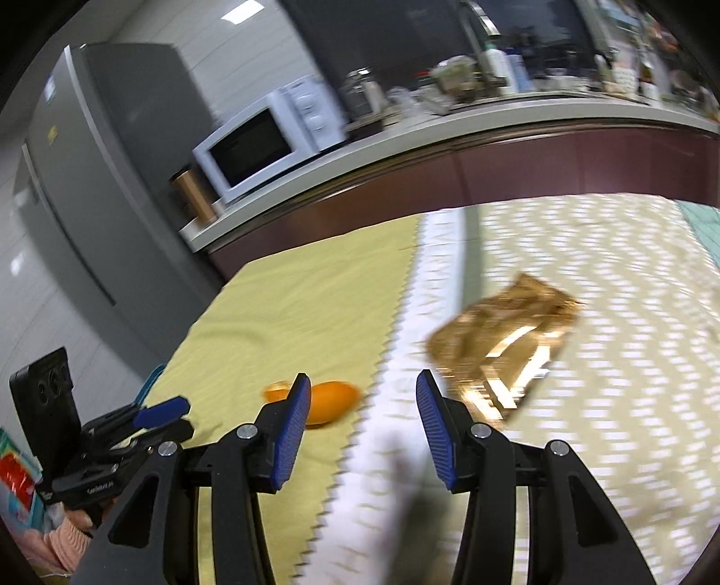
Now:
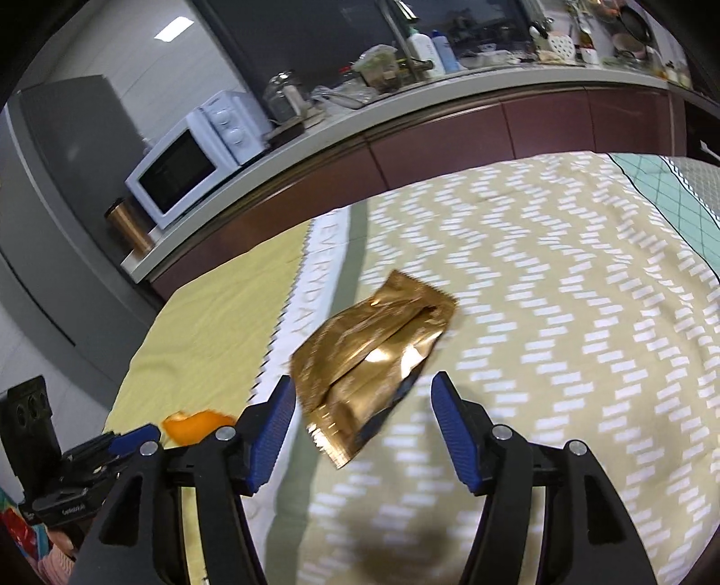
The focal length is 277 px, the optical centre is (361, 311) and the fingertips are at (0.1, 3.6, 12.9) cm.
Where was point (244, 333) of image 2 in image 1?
[357, 311]
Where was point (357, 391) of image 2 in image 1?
[509, 369]
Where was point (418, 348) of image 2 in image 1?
[553, 338]
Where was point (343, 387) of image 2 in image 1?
[493, 365]
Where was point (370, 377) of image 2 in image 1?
[520, 358]
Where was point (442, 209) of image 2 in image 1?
[549, 227]
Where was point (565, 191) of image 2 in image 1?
[644, 229]
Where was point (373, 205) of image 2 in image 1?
[484, 212]
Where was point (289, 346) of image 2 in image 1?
[419, 327]
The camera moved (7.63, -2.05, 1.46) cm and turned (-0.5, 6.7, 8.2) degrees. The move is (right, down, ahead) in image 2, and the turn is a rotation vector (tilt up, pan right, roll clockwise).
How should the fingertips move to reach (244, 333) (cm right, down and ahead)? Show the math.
Same point in image 1: (357, 311)
Lens distortion: too large to triangulate
Depth ≈ 24.4 cm
Right of the camera ≈ -11.0 cm
Down from the camera ≈ 2.1 cm
Offset = (right, down, depth) - fingertips = (-11.0, 2.1, 24.4) - (0.1, 3.6, 12.9) = (-11.1, -1.5, 11.5) cm
Between the fingers? no
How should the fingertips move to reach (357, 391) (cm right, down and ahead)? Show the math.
Same point in image 1: (509, 369)
Lens distortion: too large to triangulate
Depth ≈ 14.3 cm
Right of the camera = (x - centre x) × depth / focal length = (357 - 361) × 14.3 / 277 = -0.2 cm
Down from the camera = (y - centre y) × depth / focal length = (391 - 311) × 14.3 / 277 = 4.1 cm
Offset = (right, down, depth) - fingertips = (-0.2, 4.1, 14.3) - (0.1, 3.6, 12.9) = (-0.3, 0.5, 1.4) cm
Between the fingers? maybe
